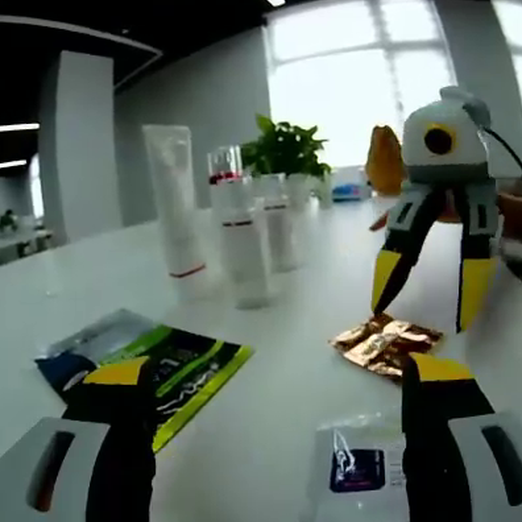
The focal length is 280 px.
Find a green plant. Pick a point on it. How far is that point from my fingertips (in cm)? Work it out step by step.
Where the fingertips would meet: at (267, 341), depth ≈ 12.4 cm
Green plant: at (286, 149), depth ≈ 102.7 cm
Forward = object depth − fingertip depth = 102.7 − 12.4 = 90.3 cm
Right of the fingertips ≈ 5.6 cm
Down from the fingertips ≈ -36.6 cm
Straight-line distance = √(forward² + right² + down²) = √(90.3² + 5.6² + (-36.6)²) = 97.6 cm
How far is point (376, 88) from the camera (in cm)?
213.2
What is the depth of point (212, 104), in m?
2.711
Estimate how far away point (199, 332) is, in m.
0.219
